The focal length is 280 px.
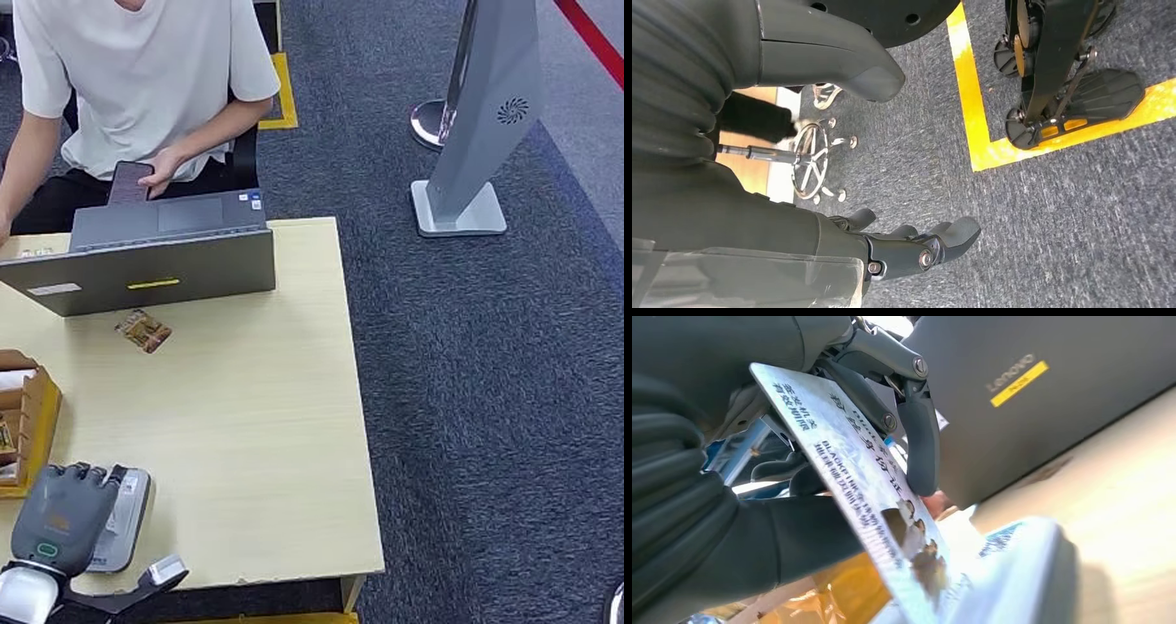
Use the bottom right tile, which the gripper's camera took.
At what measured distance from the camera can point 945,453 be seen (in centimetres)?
39.0

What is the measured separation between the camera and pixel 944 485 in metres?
0.41

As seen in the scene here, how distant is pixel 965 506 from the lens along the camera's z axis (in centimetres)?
41.3
